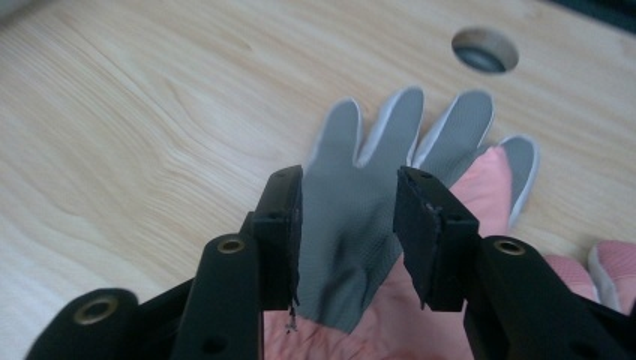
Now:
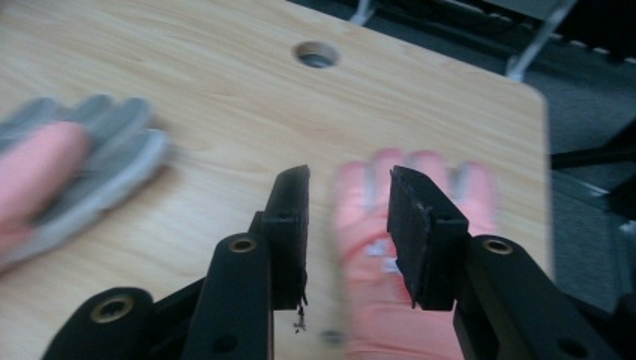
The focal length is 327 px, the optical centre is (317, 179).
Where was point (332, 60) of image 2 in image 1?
[503, 59]
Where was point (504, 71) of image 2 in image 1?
out of view
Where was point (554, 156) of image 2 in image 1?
out of view
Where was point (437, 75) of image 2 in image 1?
out of view
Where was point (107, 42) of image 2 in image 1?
[210, 17]
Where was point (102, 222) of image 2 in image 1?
hidden
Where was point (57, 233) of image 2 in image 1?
hidden
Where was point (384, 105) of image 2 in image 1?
[591, 147]
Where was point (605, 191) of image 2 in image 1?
out of view
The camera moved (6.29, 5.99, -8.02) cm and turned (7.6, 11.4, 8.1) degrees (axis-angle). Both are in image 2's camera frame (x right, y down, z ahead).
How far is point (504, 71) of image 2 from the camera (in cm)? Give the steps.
In image 1: out of view, so can't triangulate
Estimated depth ≈ 146.5 cm
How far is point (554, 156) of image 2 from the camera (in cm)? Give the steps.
In image 1: out of view, so can't triangulate
Estimated depth ≈ 107.5 cm
